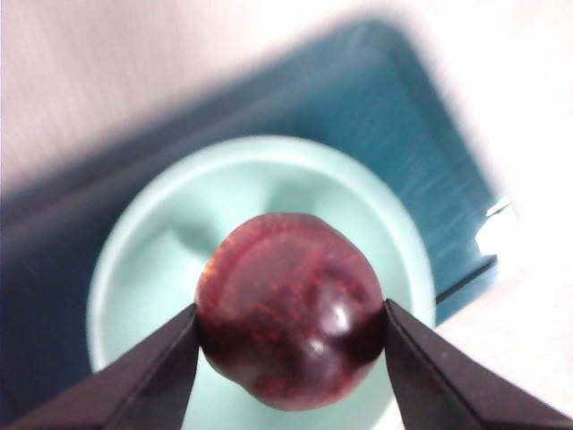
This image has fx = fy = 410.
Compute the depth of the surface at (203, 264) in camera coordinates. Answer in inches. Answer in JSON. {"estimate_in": 7.9}
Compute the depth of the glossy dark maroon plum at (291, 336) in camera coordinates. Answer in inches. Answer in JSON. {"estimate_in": 4.0}
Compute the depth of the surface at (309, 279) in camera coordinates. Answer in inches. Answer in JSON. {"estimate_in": 4.1}
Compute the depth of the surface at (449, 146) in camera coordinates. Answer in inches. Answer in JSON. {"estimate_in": 9.2}
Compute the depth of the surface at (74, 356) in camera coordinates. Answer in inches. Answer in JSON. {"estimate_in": 7.4}
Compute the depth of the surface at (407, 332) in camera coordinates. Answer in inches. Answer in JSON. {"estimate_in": 3.9}
